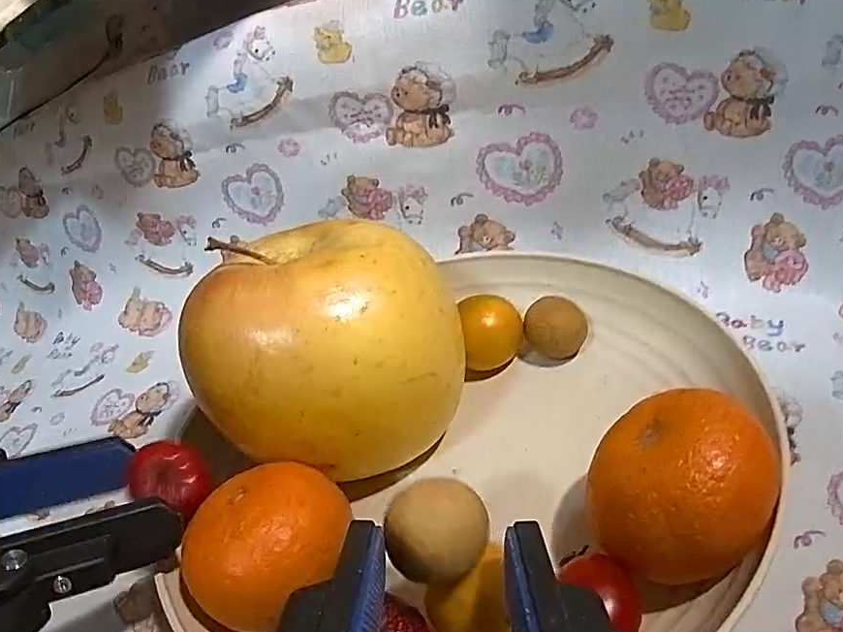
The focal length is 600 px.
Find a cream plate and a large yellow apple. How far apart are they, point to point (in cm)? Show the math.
Cream plate: at (522, 436), depth ≈ 19.6 cm
Large yellow apple: at (324, 354), depth ≈ 15.5 cm
Gap in the image plane ≈ 6.3 cm
Depth gap = 19.6 − 15.5 = 4.1 cm
Total distance = √(gap in the image plane² + depth gap²) = √(6.3² + 4.1²) = 7.5 cm
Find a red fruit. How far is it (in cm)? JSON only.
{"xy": [598, 572], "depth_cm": 13.3}
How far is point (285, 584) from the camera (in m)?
0.138
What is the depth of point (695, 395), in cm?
14.0
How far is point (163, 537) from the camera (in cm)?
14.6
